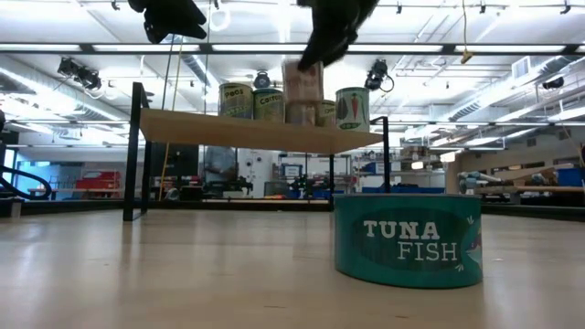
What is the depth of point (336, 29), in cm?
38.9
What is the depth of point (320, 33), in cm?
41.3
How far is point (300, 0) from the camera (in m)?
0.462
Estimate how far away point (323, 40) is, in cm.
41.3
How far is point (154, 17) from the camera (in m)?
0.431
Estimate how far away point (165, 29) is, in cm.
43.3
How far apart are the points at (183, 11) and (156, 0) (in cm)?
3.3
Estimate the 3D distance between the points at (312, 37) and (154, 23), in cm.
22.7
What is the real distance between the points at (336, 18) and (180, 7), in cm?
20.3
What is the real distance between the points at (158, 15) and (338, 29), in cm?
26.2
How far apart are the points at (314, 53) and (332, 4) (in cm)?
7.2
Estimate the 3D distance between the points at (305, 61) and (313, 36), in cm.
3.5
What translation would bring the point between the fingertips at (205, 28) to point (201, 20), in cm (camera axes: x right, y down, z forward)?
0.1, -0.2, -2.1
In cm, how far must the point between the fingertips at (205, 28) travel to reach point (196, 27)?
2.3
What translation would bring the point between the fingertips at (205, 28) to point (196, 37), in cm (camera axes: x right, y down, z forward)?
-1.8, 0.5, 1.4
